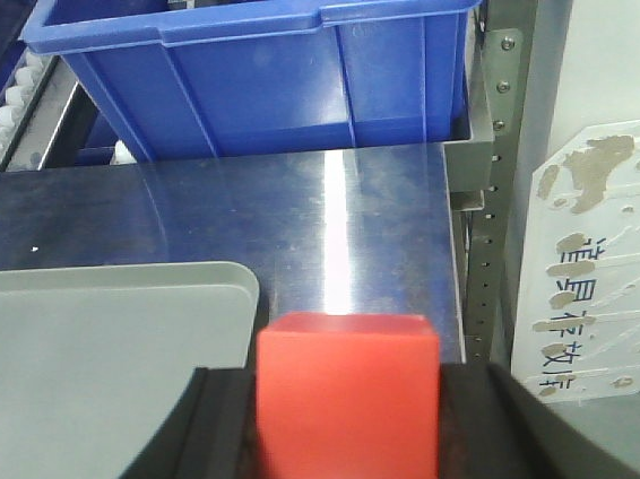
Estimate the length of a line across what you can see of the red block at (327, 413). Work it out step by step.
Actual span: about 3.3 cm
Edge pixels: (256, 413), (437, 415)
Apparent span = sqrt((437 - 256)^2 + (415 - 413)^2) = 181 px
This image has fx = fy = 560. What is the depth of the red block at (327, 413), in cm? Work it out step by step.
Distance = focal length * actual span / apparent span = 560 * 3.3 / 181 = 10.2 cm
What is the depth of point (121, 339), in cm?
39.3
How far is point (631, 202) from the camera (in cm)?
80.6
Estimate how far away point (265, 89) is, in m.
0.468
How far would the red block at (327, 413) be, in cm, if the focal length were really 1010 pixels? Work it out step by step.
Distance = focal length * actual span / apparent span = 1010 * 3.3 / 181 = 18.4 cm
